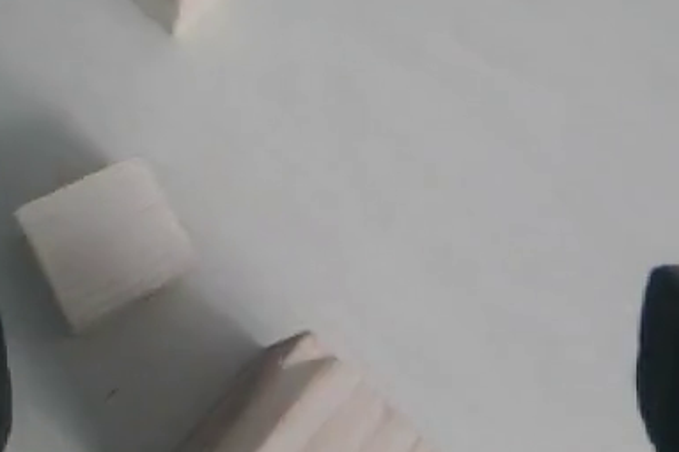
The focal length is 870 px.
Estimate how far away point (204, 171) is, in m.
0.389
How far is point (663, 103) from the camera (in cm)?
46.5
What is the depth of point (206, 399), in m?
0.358
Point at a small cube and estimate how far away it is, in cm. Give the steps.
Pixel: (107, 238)
Opposite edges: (45, 273), (171, 209)
Size in the image = √((171 - 45)² + (273 - 209)²) = 141 px
Real size ≈ 5.0 cm
Depth = focal length × real size / size in the image = 870 × 5.0 / 141 = 30.9 cm
